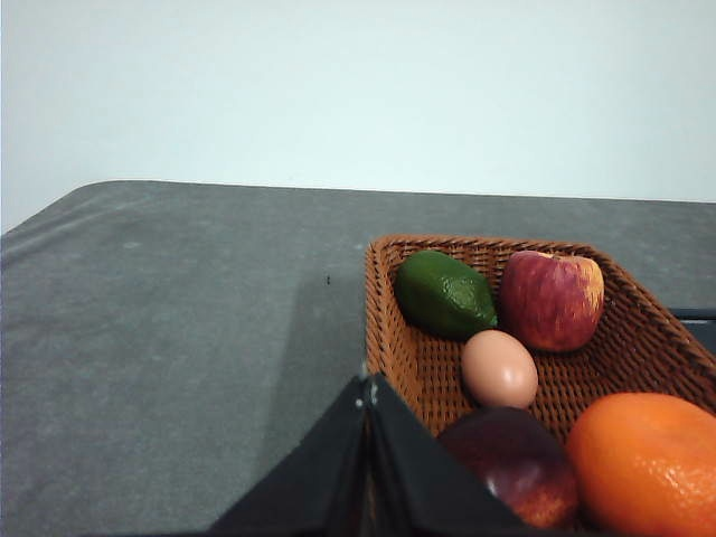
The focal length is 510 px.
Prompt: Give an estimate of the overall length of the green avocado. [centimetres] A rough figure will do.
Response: Roughly 8 centimetres at its longest.

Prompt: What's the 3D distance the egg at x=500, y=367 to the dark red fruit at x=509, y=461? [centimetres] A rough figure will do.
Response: 9 centimetres

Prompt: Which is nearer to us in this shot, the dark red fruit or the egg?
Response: The dark red fruit is the nearer one.

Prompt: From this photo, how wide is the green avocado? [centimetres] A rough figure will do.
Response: It measures about 6 centimetres.

